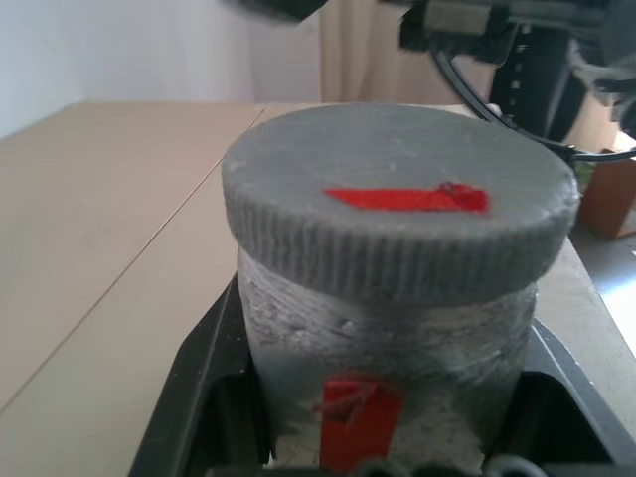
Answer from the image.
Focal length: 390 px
> The point at (x=251, y=335) is how far from the camera? Report lengths in m.
I'd estimate 0.061 metres.
> Measure the straight-line distance from the point at (x=289, y=458) to the point at (x=251, y=335). Report lengths in m.
About 0.024 metres apart.
> Depth to the point at (x=289, y=458), please. Report lengths in m.
It's roughly 0.067 metres from the lens.
> What is the distance between the camera and the point at (x=305, y=458)? Report lengths in m.
Around 0.065 metres.
> How much further away from here is the point at (x=21, y=382) than the point at (x=460, y=290)? Report lengths in m.
Roughly 0.187 metres farther from the camera.
> So how far away from us is the point at (x=96, y=282) in this picture? Report lengths in m.
Looks like 0.311 metres.
> i need the depth for the point at (x=398, y=453)
Report lengths in m.
Approximately 0.061 metres.
